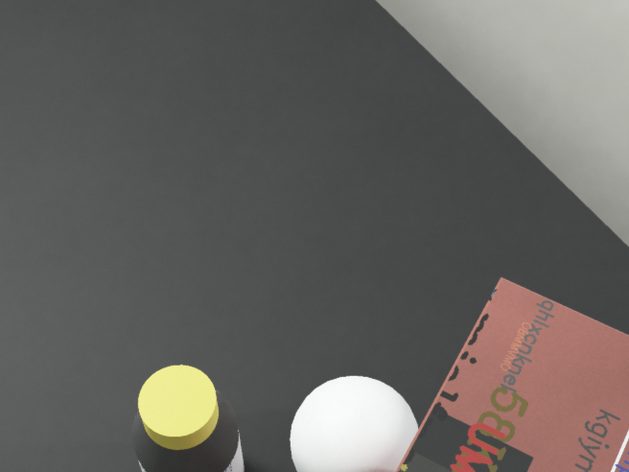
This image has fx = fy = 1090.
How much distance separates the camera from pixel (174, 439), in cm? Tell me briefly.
It's about 41.3 cm away.

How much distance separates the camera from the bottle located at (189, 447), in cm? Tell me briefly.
It's about 42.1 cm away.

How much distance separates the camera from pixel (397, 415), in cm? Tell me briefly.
It's about 45.9 cm away.

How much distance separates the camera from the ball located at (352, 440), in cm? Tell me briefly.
It's about 44.9 cm away.

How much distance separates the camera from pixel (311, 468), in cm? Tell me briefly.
It's about 45.8 cm away.

